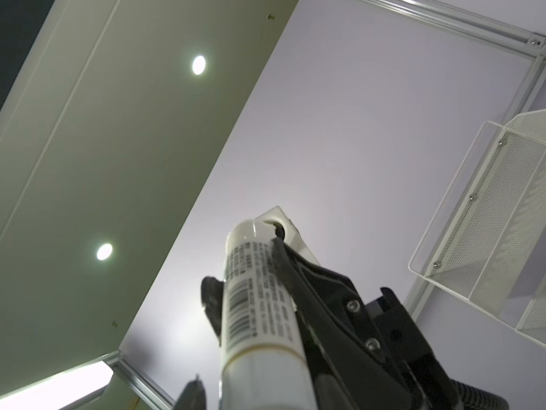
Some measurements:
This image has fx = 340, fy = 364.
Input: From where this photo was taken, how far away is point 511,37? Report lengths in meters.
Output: 0.710 meters
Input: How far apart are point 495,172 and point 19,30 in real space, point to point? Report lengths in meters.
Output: 1.947 meters
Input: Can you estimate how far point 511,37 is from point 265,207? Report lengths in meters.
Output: 0.607 meters
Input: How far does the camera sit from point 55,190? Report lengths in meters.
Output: 1.848 meters
